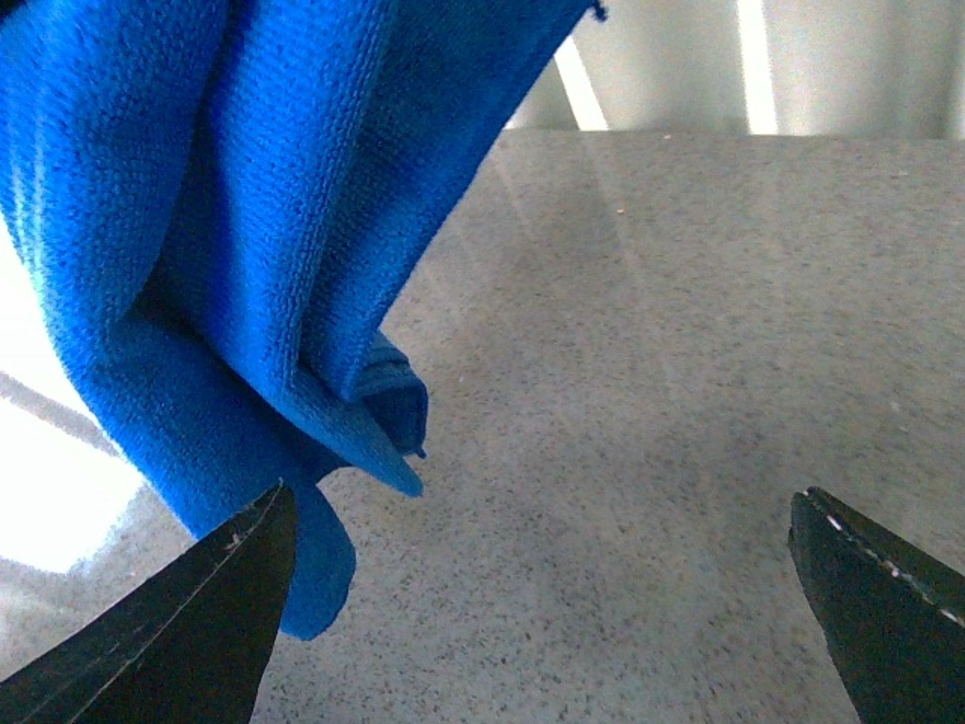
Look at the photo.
How far in front of the end effector tip, along its axis, is the towel seen at [228, 227]? Use cm. Answer: roughly 4.1 centimetres
Side offset from my fingertips to the towel seen at [228, 227]? Use cm. Answer: left: 5.8 centimetres
Which vertical adjustment, up or down in the camera picture, aims the jaws straight at the towel seen at [228, 227]? Answer: up
